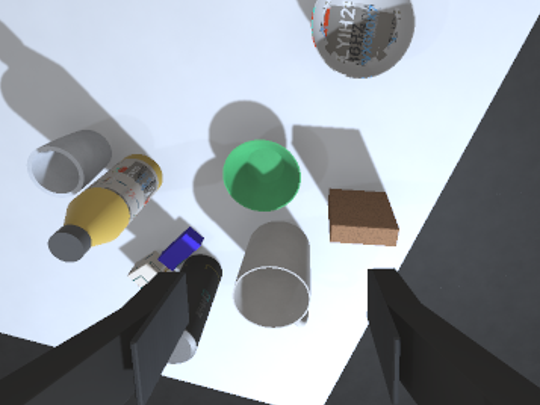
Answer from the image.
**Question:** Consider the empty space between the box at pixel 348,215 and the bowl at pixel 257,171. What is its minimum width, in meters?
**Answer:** 0.038 metres.

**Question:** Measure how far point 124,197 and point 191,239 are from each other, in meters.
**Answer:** 0.121 metres.

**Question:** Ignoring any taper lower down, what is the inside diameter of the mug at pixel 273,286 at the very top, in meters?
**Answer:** 0.081 metres.

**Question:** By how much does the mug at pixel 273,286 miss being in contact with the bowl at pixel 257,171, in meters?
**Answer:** 0.032 metres.

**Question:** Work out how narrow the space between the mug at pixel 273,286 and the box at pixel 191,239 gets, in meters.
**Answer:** 0.056 metres.

